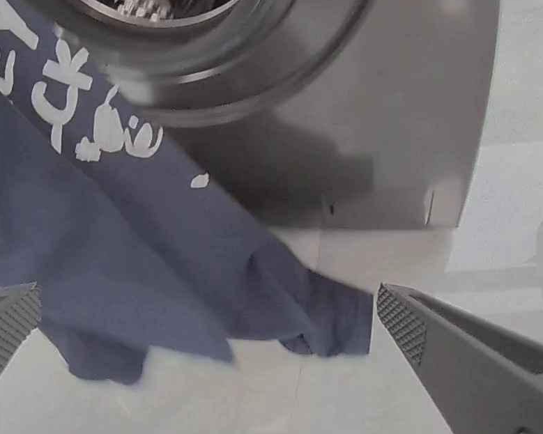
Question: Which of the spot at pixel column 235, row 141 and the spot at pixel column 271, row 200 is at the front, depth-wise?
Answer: spot at pixel column 235, row 141

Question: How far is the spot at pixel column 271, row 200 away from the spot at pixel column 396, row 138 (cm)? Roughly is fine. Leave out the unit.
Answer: 19

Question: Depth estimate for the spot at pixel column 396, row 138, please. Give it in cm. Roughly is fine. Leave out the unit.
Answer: 35

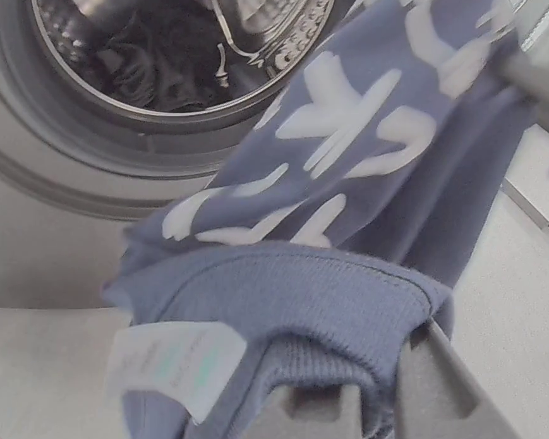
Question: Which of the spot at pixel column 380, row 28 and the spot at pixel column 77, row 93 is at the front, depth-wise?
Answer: spot at pixel column 380, row 28

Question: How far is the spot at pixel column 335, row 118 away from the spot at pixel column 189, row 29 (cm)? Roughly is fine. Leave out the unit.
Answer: 46

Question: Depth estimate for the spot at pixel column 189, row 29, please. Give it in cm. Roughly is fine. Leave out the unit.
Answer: 45

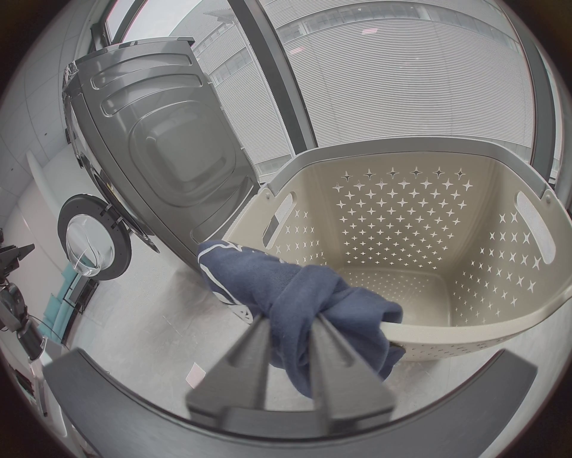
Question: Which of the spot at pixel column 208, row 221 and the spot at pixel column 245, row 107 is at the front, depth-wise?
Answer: spot at pixel column 208, row 221

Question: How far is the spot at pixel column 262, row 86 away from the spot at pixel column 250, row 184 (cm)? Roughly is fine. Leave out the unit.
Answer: 55

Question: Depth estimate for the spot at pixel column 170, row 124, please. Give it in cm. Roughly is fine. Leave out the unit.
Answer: 27

